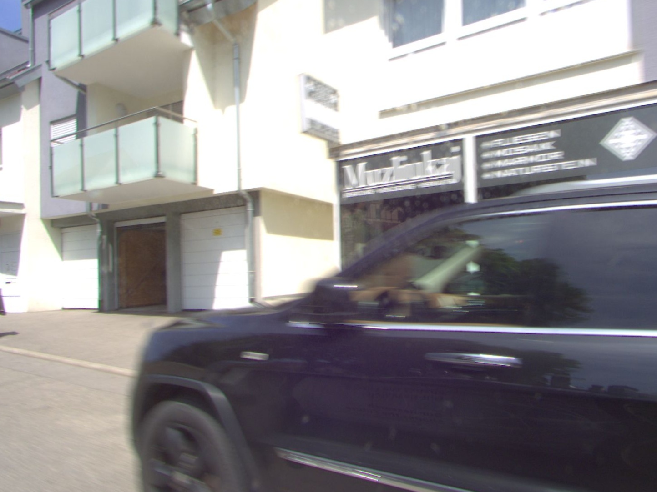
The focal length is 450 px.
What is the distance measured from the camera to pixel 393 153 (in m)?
6.66

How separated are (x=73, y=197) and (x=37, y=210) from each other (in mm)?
3469

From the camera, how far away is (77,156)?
10258 millimetres

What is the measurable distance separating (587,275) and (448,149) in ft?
16.2

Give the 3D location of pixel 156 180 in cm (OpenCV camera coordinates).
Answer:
(-322, -120, 887)

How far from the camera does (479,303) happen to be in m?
3.15

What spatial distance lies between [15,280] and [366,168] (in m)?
11.6

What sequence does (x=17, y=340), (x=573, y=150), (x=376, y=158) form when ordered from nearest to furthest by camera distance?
1. (x=573, y=150)
2. (x=376, y=158)
3. (x=17, y=340)

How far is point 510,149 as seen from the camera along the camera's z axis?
559 cm

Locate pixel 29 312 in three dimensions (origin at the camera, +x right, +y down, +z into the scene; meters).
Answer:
(-7.87, 1.72, 12.64)

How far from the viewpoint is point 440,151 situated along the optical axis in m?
6.20

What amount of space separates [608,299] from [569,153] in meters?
4.41

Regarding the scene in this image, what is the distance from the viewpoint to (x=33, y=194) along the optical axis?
1332cm

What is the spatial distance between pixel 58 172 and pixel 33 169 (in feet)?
11.3

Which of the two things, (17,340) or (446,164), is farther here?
(17,340)

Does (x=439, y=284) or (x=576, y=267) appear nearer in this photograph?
(x=576, y=267)

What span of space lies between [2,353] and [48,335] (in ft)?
3.73

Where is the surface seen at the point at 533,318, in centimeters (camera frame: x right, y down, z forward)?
(145, 49, 300)

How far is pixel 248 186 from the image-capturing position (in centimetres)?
943

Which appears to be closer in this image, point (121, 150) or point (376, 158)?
point (376, 158)

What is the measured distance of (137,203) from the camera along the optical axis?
1126 cm

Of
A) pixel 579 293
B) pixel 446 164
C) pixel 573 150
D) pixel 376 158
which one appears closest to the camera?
pixel 579 293

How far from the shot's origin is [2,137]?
1435 cm
